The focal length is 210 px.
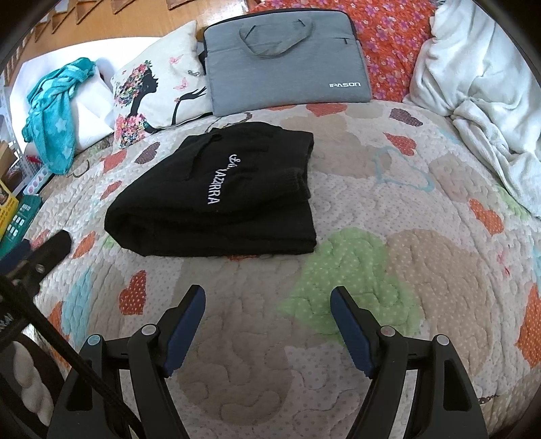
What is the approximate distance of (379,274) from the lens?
0.125 metres

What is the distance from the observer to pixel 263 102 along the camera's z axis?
399 millimetres

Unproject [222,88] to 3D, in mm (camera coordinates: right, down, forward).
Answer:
(-107, -338, 397)

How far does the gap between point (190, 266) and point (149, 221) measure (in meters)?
0.051

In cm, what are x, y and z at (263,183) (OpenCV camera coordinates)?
(-0.3, -3.2, 13.7)

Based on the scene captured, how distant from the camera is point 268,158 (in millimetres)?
167

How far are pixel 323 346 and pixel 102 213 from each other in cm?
39.1

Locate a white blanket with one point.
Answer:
(480, 88)

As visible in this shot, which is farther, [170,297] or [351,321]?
[170,297]

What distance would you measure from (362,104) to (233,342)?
46.6 centimetres

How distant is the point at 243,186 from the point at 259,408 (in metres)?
0.139

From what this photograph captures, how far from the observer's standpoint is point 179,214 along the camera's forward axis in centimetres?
14.1

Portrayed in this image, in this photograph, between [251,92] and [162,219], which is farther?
[251,92]

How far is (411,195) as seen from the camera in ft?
0.564

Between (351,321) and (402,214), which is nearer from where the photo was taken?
(351,321)

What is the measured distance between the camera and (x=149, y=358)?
5.4cm

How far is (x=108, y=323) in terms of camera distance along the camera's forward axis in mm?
135

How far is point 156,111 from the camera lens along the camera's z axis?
0.420 metres
